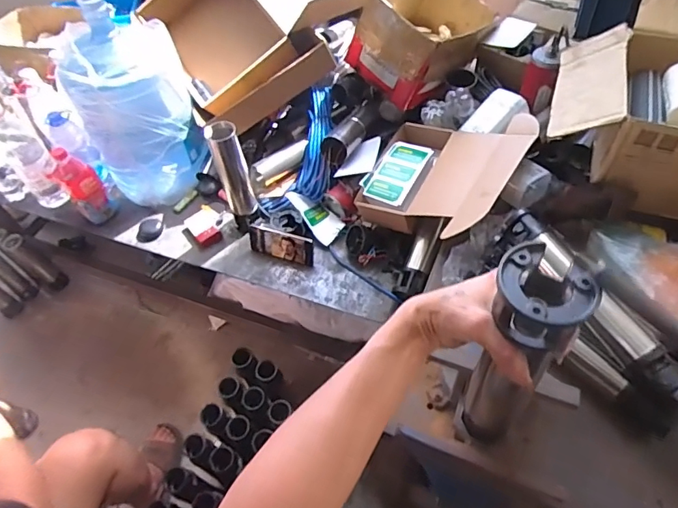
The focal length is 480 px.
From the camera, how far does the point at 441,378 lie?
80.8cm

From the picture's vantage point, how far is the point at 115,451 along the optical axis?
3.567 ft

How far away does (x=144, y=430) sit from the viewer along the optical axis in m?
1.577

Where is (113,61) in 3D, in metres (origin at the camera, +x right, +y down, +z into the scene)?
(-0.499, -0.426, 1.022)

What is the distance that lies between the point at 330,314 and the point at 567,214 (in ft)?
2.475

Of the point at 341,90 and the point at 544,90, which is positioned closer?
the point at 544,90

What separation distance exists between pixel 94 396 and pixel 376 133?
4.253ft

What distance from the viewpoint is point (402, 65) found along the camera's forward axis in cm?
113.3

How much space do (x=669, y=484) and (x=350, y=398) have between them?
0.597 metres

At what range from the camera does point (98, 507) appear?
107.7cm

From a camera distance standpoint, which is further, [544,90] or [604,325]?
[544,90]

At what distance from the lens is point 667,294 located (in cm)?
77.1

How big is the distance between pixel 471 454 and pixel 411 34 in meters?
0.894

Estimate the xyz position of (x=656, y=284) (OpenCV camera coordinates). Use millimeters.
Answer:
(519, 48, 786)

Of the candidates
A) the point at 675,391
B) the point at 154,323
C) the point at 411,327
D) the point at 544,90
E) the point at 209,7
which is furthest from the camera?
the point at 154,323

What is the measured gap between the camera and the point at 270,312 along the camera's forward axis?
1.505m

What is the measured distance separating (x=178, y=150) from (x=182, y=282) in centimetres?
71.8

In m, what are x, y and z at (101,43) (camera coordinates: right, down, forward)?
(-0.531, -0.471, 1.033)

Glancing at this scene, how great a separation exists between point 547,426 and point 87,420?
4.821ft

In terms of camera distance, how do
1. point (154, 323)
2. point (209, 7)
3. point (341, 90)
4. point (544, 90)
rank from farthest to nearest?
point (154, 323), point (209, 7), point (341, 90), point (544, 90)

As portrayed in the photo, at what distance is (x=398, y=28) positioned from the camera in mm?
1088

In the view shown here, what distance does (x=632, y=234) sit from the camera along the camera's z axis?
2.893 feet
